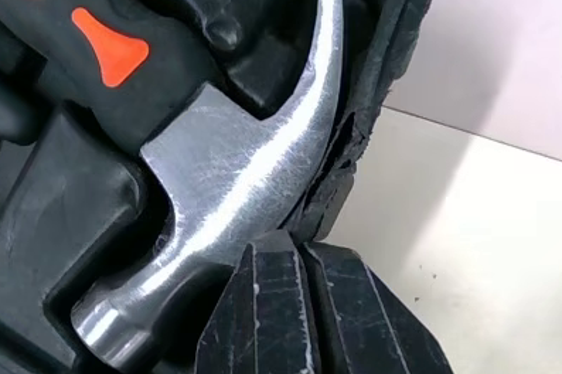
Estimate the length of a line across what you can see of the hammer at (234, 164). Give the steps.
Real size ≈ 3.2 cm
Opposite edges: (179, 115), (290, 214)
Size in the image = √((290 − 179)² + (214 − 115)²) = 149 px
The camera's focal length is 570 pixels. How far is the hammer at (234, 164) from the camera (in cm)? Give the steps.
Depth = focal length × real size ÷ size in the image = 570 × 3.2 ÷ 149 = 12.2 cm
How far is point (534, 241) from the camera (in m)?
0.150
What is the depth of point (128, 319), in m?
0.124
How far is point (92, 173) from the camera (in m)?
0.123
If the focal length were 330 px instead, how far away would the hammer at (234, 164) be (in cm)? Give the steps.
Depth = focal length × real size ÷ size in the image = 330 × 3.2 ÷ 149 = 7.1 cm
